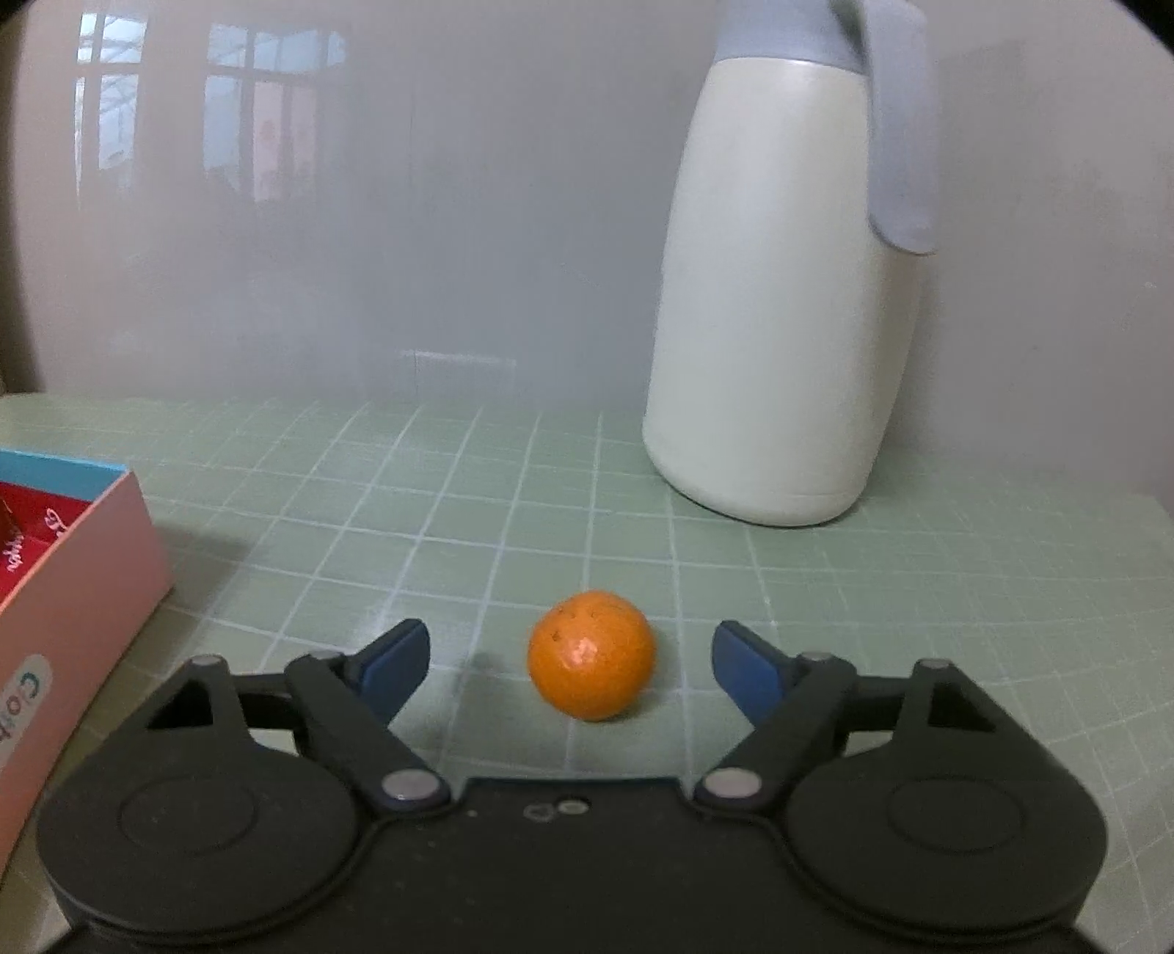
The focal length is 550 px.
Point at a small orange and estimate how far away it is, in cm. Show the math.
Pixel: (593, 650)
Opposite edges: (546, 700), (637, 609)
Apparent size = √((637 - 546)² + (700 - 609)²) = 129 px
Real size ≈ 3.7 cm
Distance from the camera = focal length · real size / apparent size = 550 · 3.7 / 129 = 15.8 cm
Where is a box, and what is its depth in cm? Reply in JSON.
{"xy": [108, 568], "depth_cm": 14.3}
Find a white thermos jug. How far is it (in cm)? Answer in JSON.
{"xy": [805, 203], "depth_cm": 17.0}
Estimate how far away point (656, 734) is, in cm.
15.7
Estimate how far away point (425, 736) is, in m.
0.151
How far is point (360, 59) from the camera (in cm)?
24.5
